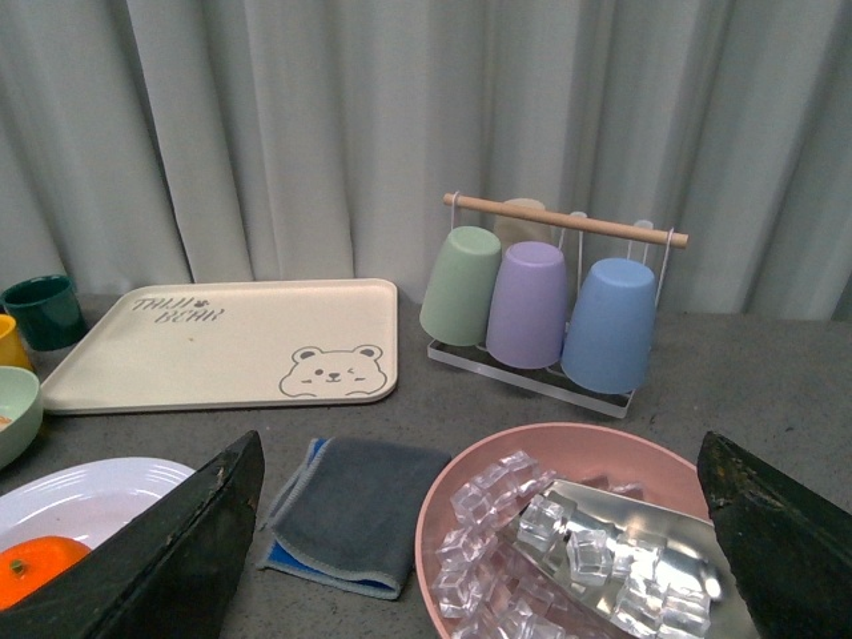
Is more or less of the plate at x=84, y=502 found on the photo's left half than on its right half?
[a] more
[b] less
[a] more
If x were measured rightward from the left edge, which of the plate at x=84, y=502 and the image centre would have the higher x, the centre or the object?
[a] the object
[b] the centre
[b] the centre
